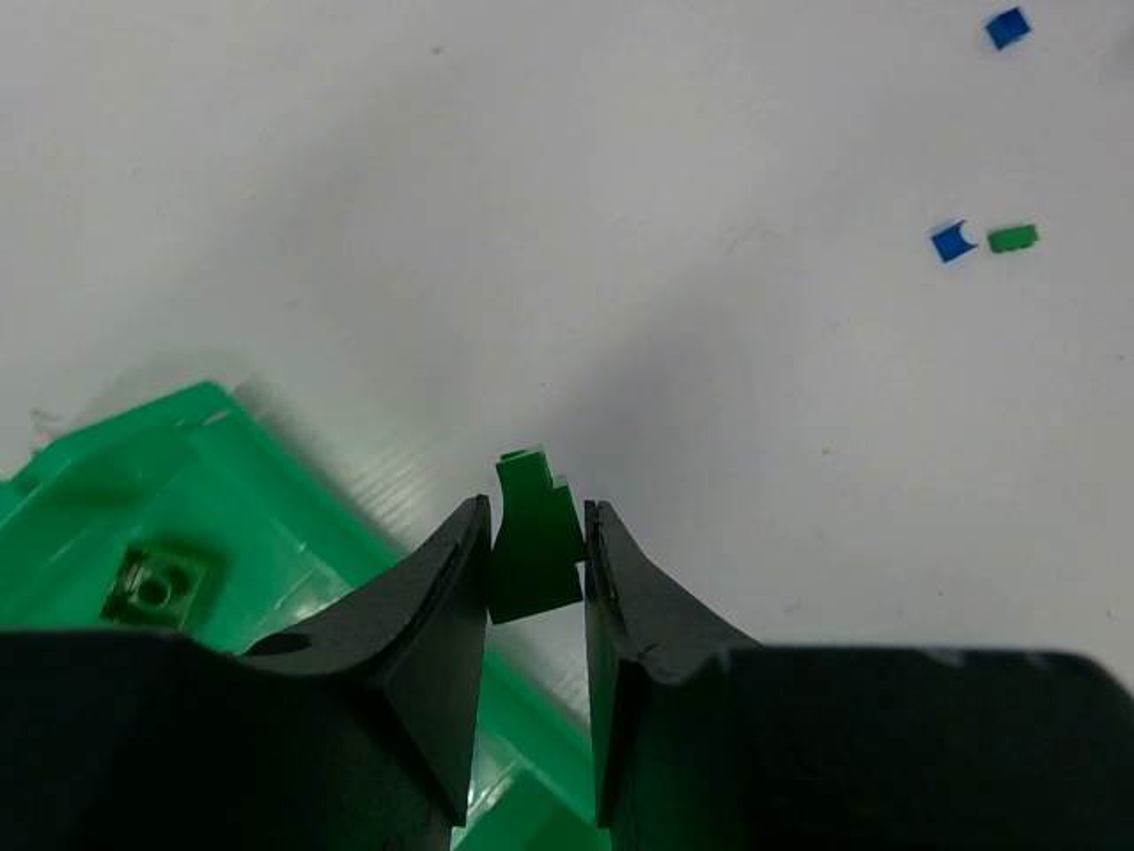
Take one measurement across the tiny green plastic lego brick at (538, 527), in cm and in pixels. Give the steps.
True span ≈ 3.1 cm
Edges: (531, 614), (545, 462)
Span in the image = √((545 - 531)² + (614 - 462)²) = 153 px
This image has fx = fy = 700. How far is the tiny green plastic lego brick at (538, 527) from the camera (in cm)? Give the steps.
Distance from the camera = focal length · true span / span in the image = 700 · 3.1 / 153 = 14.2 cm
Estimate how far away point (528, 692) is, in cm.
27.8
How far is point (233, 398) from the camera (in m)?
0.27
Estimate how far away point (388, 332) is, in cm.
31.3
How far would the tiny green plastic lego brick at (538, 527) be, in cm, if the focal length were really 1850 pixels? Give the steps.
Distance from the camera = focal length · true span / span in the image = 1850 · 3.1 / 153 = 37.5 cm
